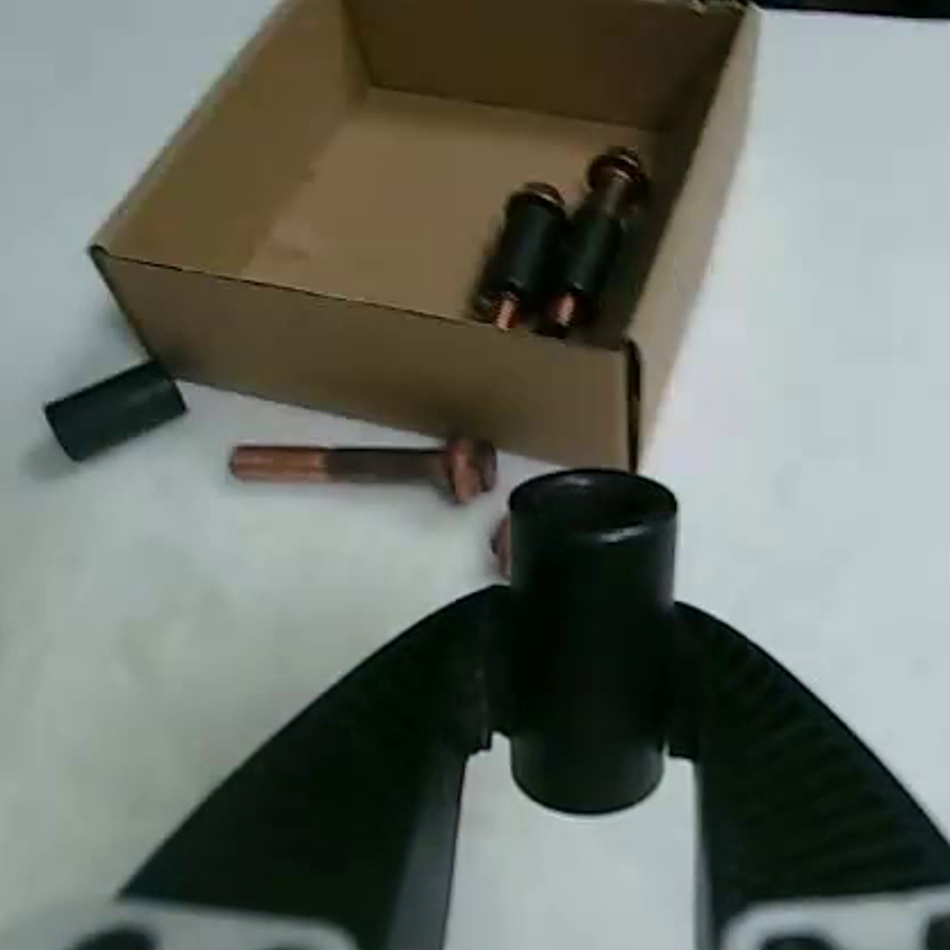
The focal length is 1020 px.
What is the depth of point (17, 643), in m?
0.265
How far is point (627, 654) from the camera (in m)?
0.124
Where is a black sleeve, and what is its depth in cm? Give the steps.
Location: (591, 613)
Edges: (584, 814), (595, 471)
Size in pixels = sqrt((595 - 584)**2 + (814 - 471)**2) = 343 px
Physical size ~ 4.4 cm
Distance from the camera = focal length * physical size / size in pixels = 1020 * 4.4 / 343 = 13.1 cm
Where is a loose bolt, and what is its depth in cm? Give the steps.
Location: (363, 468)
Edges: (231, 472), (495, 472)
Size in pixels = 495 - 231 = 264 px
Physical size ~ 7.6 cm
Distance from the camera = focal length * physical size / size in pixels = 1020 * 7.6 / 264 = 29.4 cm
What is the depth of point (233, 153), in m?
0.321
